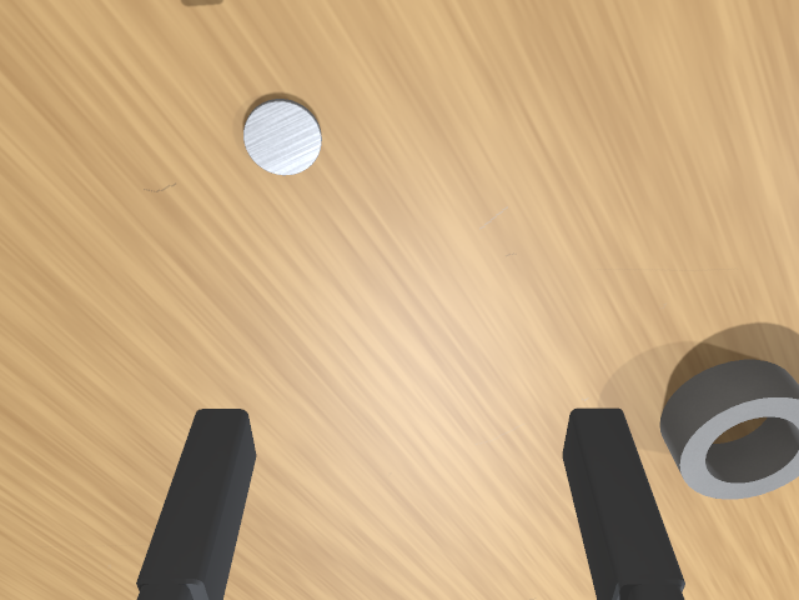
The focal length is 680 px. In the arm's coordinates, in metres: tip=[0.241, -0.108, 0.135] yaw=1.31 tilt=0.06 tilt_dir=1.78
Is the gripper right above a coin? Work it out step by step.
Coin: pixel (282, 136)
Going straight down, the gripper lands at: (392, 231)
Error right in the image ≈ -0.029 m
Error up in the image ≈ 0.030 m
Image right, in the arm's axes = (cos(yaw), sin(yaw)) = (cos(1.31), sin(1.31)) = (0.258, 0.966)
Image up, in the arm's axes = (-sin(yaw), cos(yaw)) = (-0.966, 0.258)
Move = error right × image right + error up × image up = -0.029 × (0.258, 0.966) + 0.030 × (-0.966, 0.258) = (-0.036, -0.020) m
Goal = tip + move = (0.241, -0.108) + (-0.036, -0.020) = (0.205, -0.128) m
Length of the move = √((-0.036)² + (-0.020)²) = 0.041 m
Lined up (within 0.02 m)? 0.041 ≥ 0.02, so no
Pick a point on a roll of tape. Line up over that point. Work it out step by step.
Roll of tape: pixel (724, 408)
Going straight down, the gripper lands at: (392, 231)
Error right in the image ≈ 0.106 m
Error up in the image ≈ -0.059 m
Image right, in the arm's axes = (cos(yaw), sin(yaw)) = (cos(1.31), sin(1.31)) = (0.258, 0.966)
Image up, in the arm's axes = (-sin(yaw), cos(yaw)) = (-0.966, 0.258)
Move = error right × image right + error up × image up = 0.106 × (0.258, 0.966) + (-0.059) × (-0.966, 0.258) = (0.084, 0.087) m
Goal = tip + move = (0.241, -0.108) + (0.084, 0.087) = (0.325, -0.021) m
Length of the move = √(0.084² + 0.087²) = 0.121 m
Already lined up (within 0.02 m)? 0.121 ≥ 0.02, so no
